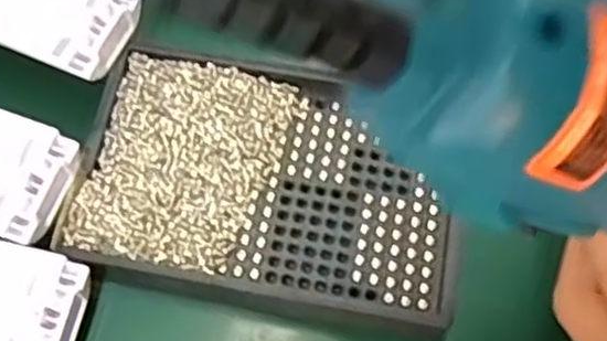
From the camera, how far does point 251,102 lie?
0.290 metres

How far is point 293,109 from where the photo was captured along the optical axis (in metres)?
0.293

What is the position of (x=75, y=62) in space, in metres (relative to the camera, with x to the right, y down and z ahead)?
(-0.083, -0.040, 0.276)

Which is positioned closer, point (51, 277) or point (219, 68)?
point (51, 277)

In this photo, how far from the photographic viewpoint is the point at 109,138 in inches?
10.94

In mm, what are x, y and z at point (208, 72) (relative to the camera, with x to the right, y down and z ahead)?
(-36, -37, 290)

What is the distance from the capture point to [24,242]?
253 mm

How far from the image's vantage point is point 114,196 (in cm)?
26.9

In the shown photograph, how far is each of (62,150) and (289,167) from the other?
3.24 inches

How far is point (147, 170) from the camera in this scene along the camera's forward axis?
0.894ft

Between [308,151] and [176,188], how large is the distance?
0.052 metres

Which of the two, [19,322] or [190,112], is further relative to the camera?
[190,112]

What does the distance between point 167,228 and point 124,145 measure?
0.119ft

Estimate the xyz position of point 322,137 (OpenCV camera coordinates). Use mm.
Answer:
(7, -12, 290)

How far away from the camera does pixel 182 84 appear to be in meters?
0.286

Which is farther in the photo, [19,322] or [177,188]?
[177,188]

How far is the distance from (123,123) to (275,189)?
61 millimetres

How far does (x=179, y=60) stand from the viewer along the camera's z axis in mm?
291

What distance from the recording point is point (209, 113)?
0.927ft
